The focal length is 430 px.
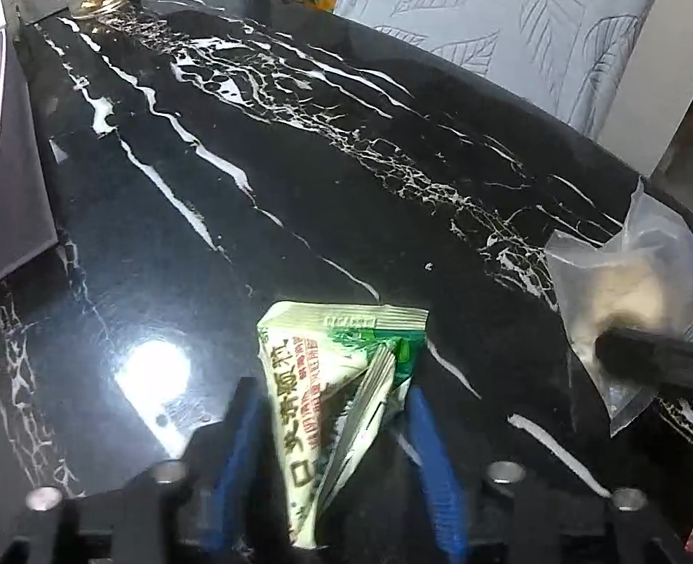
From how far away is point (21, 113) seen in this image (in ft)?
0.604

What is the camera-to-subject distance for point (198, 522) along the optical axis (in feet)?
0.220

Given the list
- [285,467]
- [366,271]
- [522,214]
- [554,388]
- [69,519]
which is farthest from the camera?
[522,214]

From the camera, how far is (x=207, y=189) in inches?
7.02

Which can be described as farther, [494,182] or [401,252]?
[494,182]

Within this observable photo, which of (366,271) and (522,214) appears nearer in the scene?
(366,271)

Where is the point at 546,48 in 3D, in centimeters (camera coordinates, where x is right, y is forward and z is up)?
(22.6, 39.4, 25.9)

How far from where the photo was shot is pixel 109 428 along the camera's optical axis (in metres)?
0.117

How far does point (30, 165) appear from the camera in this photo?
165mm

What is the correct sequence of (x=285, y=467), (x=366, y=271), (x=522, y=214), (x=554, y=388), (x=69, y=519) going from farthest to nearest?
(x=522, y=214)
(x=366, y=271)
(x=554, y=388)
(x=285, y=467)
(x=69, y=519)

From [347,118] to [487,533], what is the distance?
7.81 inches

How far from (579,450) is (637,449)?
2.6cm

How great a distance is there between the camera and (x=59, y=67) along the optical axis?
26.6 cm

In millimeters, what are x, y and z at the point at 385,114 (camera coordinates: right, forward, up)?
(21, 217, 89)

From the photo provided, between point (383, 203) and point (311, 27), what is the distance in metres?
0.201

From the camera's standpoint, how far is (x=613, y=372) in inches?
4.56

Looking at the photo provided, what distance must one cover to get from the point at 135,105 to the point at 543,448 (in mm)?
267

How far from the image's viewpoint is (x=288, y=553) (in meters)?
0.101

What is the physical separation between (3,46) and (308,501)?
305 millimetres

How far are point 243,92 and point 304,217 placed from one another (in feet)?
0.360

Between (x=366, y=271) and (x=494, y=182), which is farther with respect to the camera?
(x=494, y=182)

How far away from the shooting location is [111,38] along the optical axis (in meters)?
0.293

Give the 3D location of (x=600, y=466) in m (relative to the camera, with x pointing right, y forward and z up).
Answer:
(0.084, 0.115, -0.060)
